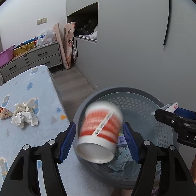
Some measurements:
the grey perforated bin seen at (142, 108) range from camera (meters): 0.283
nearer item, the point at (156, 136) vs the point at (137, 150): point at (137, 150)
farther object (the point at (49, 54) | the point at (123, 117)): point at (49, 54)
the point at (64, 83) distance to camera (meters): 1.078
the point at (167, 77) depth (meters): 0.281
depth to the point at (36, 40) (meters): 0.897
